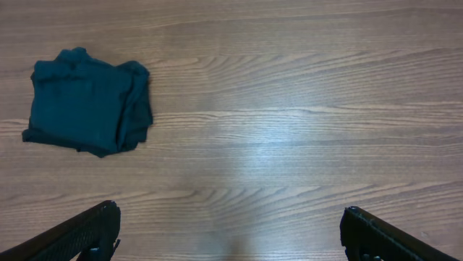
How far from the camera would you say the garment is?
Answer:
approximately 423 mm
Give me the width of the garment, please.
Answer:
approximately 216 mm
